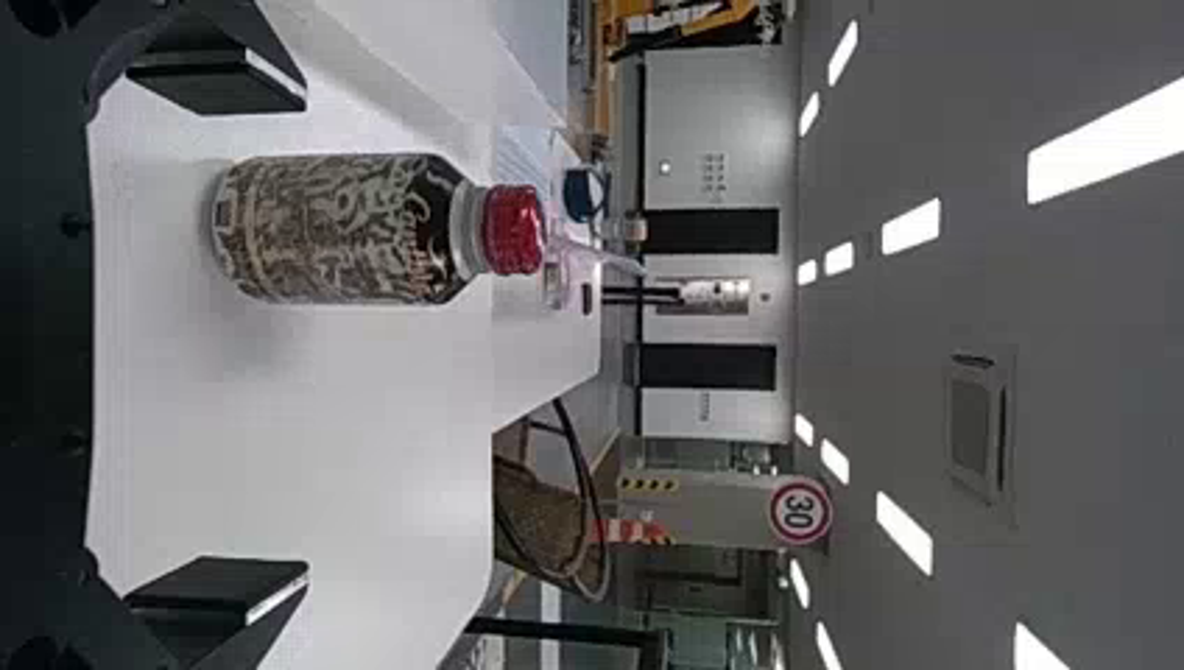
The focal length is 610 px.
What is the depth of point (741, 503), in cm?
621.5
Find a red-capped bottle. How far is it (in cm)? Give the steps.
Pixel: (342, 230)
Edge pixels: (213, 228), (543, 228)
Apparent size = 543 − 213 = 330 px
True size ≈ 13.3 cm
Distance from the camera = focal length × true size ÷ apparent size = 610 × 13.3 ÷ 330 = 24.6 cm
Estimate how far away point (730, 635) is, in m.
8.316
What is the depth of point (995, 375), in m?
3.364
